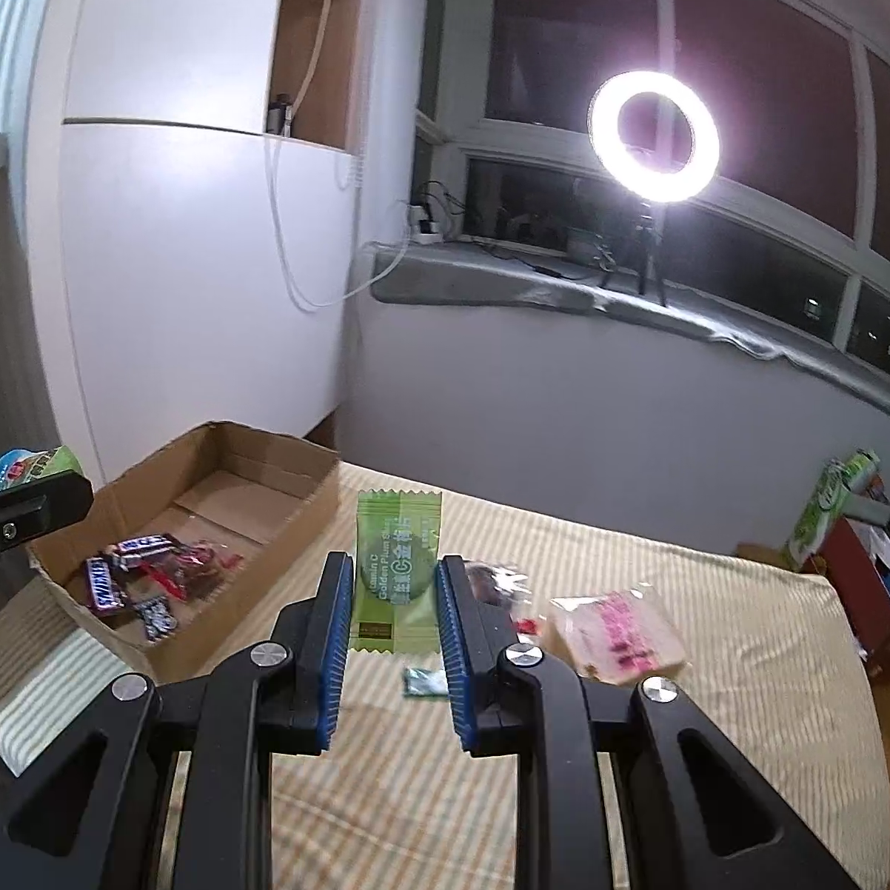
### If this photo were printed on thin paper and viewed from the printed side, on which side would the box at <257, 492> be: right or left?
Left.

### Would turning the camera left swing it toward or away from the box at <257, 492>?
Toward.

